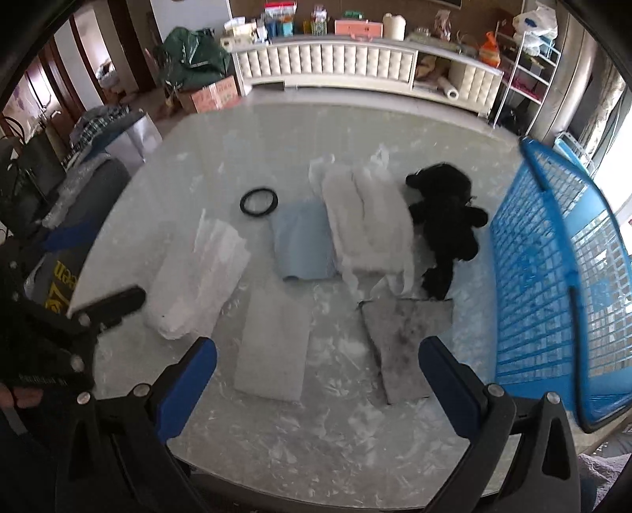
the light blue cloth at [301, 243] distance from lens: 251 millimeters
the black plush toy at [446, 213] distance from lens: 219 millimeters
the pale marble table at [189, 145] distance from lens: 364 millimeters
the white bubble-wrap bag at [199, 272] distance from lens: 199 millimeters
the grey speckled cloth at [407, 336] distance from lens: 197 millimeters
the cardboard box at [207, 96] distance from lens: 1084 millimeters
